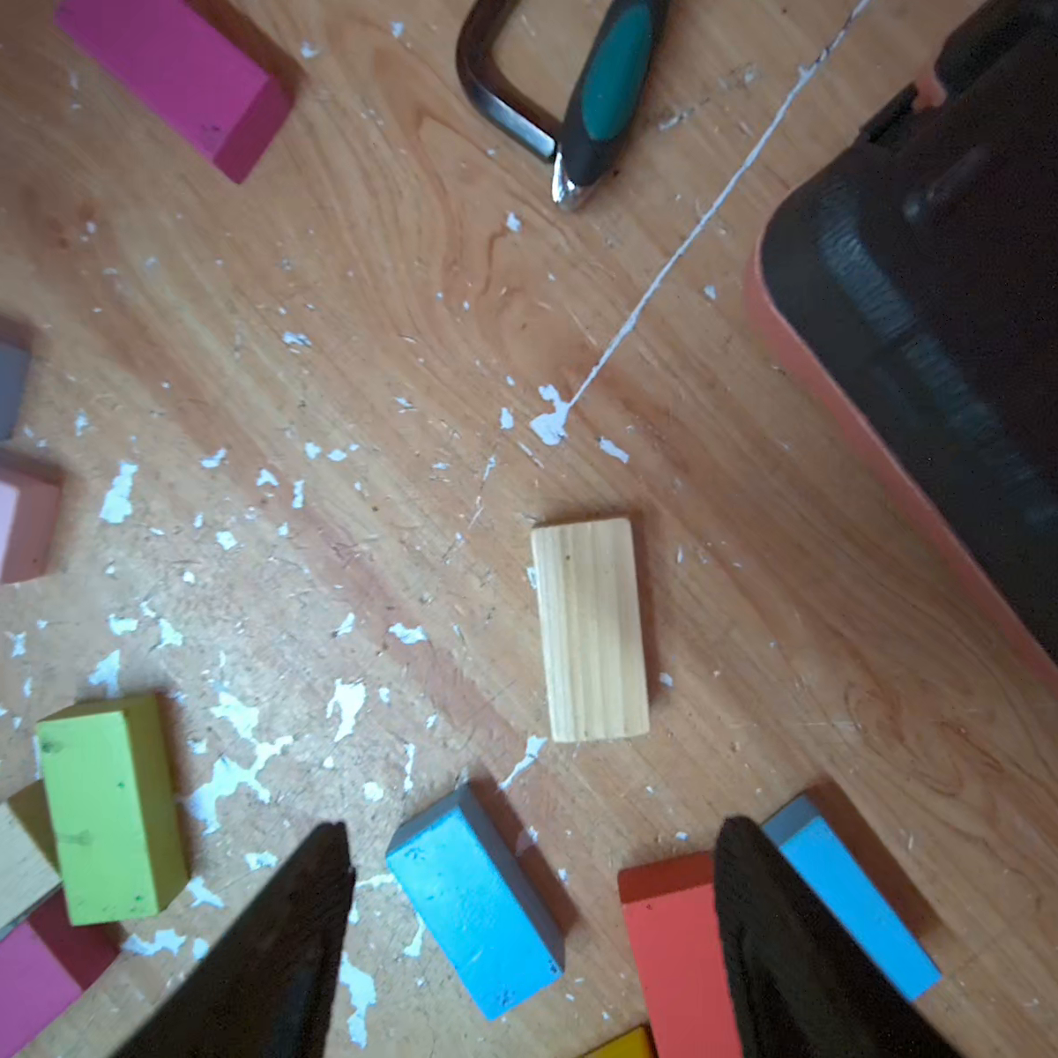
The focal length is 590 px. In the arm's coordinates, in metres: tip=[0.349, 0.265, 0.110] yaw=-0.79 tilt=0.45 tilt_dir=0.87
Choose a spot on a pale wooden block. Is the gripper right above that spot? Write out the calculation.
Pale wooden block: at (586, 631)
Going straight down, the gripper lands at: (551, 695)
Offset right in the image ~ 0.011 m
Offset up in the image ~ 0.018 m
Image right, in the arm's axes = (cos(yaw), sin(yaw)) = (cos(-0.79), sin(-0.79)) = (0.704, -0.710)
Image up, in the arm's axes = (-sin(yaw), cos(yaw)) = (0.710, 0.704)
Move = offset right * image right + offset up * image up = 0.011 * (0.704, -0.710) + 0.018 * (0.710, 0.704) = (0.021, 0.005) m
Goal = tip + move = (0.349, 0.265) + (0.021, 0.005) = (0.370, 0.270) m
Distance to move = sqrt(0.021**2 + 0.005**2) = 0.022 m
Lined up (within 0.02 m)? 0.022 >= 0.02, so no
